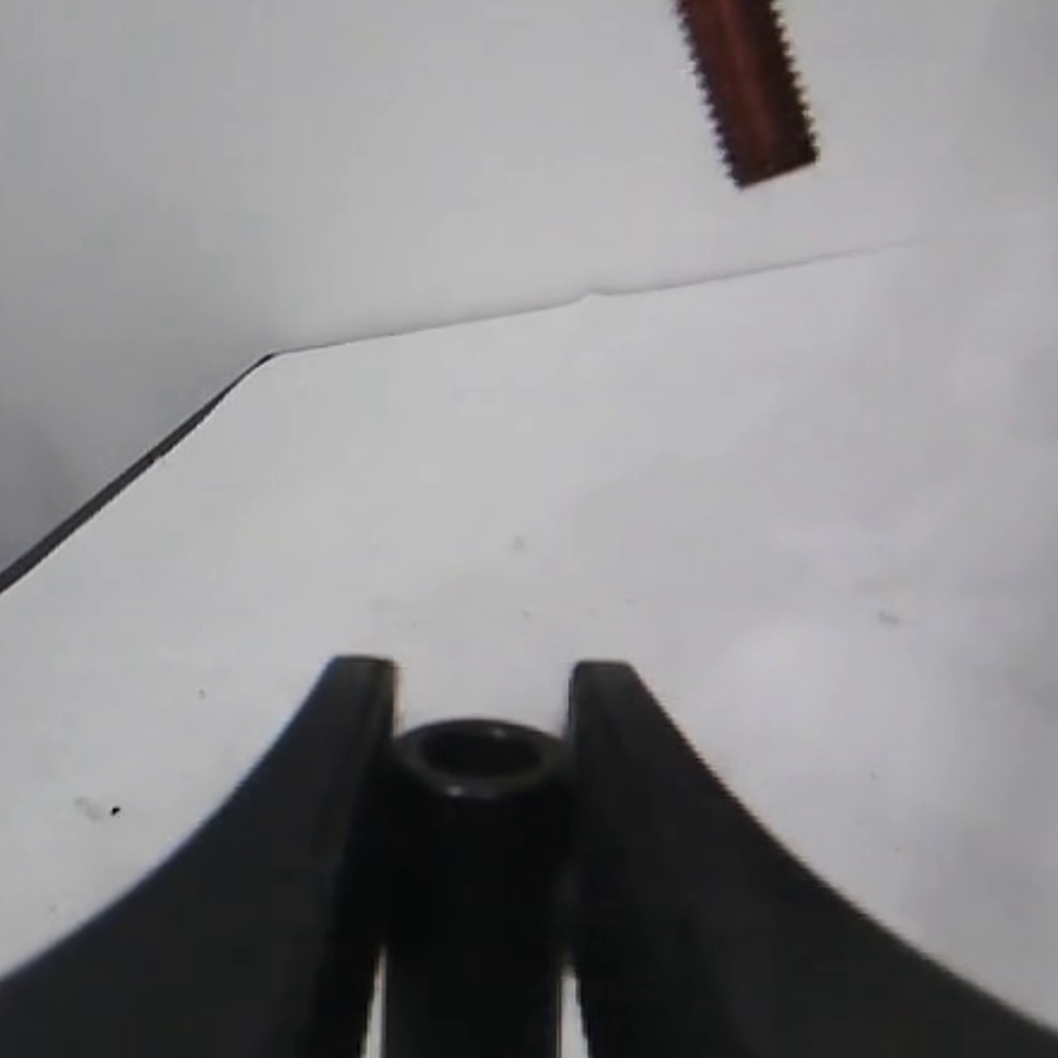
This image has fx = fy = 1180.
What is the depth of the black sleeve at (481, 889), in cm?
10.2
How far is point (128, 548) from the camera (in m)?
0.691
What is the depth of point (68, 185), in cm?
95.3
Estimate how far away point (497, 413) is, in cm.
69.2
